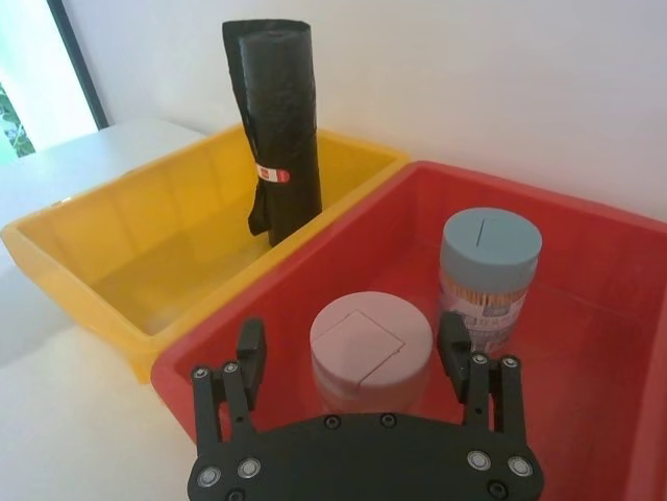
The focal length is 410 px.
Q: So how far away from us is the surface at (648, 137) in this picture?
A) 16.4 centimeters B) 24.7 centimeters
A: B
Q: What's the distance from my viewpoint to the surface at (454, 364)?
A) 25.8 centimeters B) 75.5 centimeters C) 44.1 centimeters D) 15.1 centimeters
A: D
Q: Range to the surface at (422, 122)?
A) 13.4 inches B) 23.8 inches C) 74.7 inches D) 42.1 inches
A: A
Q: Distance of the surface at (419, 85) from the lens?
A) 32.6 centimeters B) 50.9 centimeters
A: A
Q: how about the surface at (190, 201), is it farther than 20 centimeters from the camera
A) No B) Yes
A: B
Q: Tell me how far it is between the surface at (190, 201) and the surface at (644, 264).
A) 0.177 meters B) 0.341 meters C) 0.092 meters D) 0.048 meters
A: B
